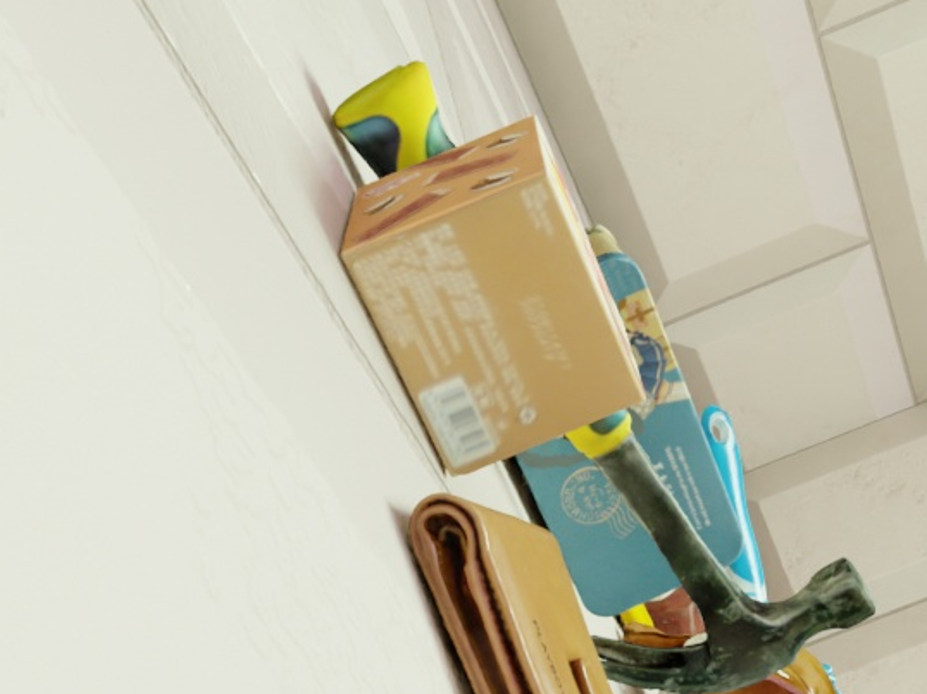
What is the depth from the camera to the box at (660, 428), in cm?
74.3
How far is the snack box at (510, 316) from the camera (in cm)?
58.6
